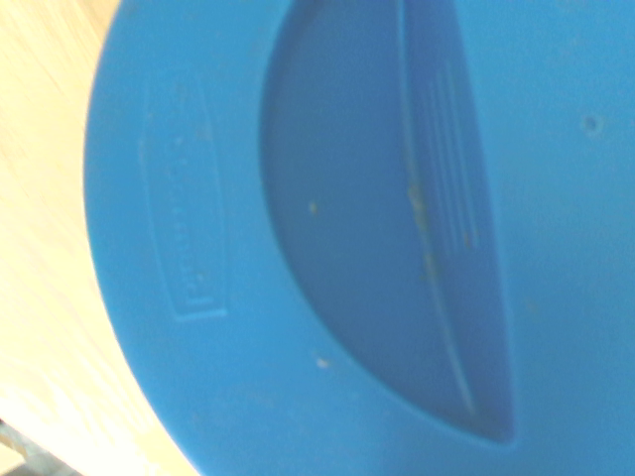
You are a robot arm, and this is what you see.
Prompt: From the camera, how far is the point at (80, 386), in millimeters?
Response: 460 millimeters

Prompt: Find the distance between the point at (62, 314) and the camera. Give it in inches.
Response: 16.2 inches

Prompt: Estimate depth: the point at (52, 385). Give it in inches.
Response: 17.7 inches

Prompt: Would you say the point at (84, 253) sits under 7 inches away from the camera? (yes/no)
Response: no

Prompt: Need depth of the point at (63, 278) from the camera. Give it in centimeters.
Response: 39.1 centimeters

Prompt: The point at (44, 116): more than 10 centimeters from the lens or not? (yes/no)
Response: yes

